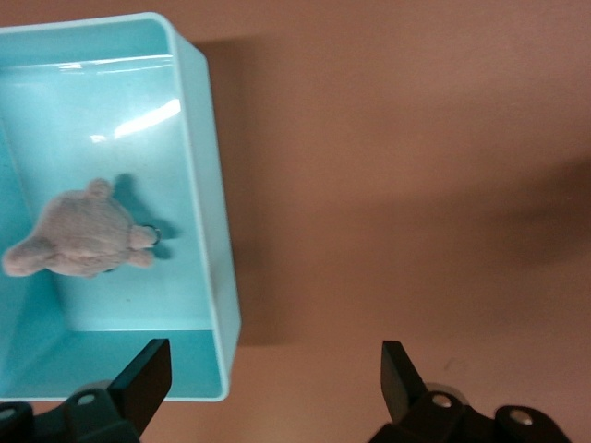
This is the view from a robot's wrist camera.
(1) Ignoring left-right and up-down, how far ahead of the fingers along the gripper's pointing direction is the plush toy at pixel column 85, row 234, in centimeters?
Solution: 16.8 cm.
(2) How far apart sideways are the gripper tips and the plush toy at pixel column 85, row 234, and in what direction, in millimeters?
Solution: Left: 187 mm.
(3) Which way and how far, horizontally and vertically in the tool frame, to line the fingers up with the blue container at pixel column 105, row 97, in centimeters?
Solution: Left: 17.8 cm, up: 17.1 cm.
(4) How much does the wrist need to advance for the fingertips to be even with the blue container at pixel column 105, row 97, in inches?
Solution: 7.8 in.
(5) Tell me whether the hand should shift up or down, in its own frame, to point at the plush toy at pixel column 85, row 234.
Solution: Up.
